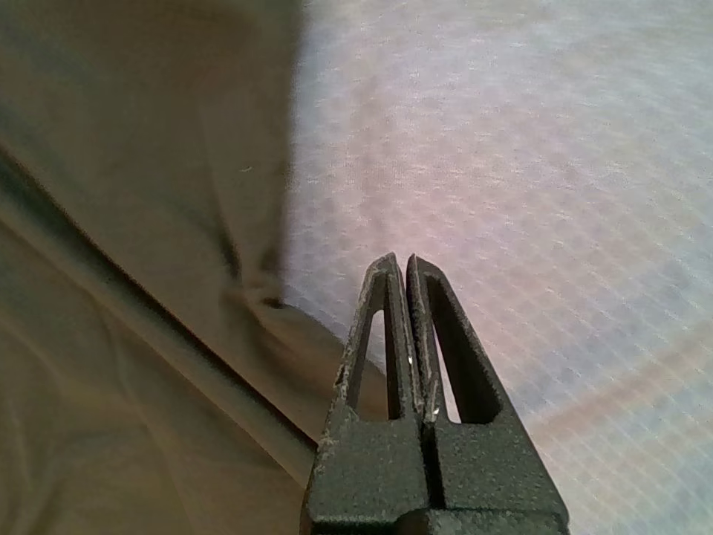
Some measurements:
> Judging from the image, how far is the surface at column 509, row 311 from the surface at column 642, row 507?
About 10.5 cm
> How far does the surface at column 56, row 436 lie from the point of view of this shot?
About 21.8 cm
> Which is at less depth: the surface at column 453, row 39 or the surface at column 642, row 507?
The surface at column 453, row 39
> What's the distance from my viewpoint to the surface at column 700, row 181?
About 17.2 cm
> From where this photo was taken, how far away is the surface at column 307, row 446?
About 19.6 cm
> Between the surface at column 56, row 436 and the surface at column 307, row 446, what's the distance?
About 11.9 cm
> If you stretched a string from the surface at column 700, row 181 straight to the surface at column 635, row 177, how long would it be?
About 2.3 cm
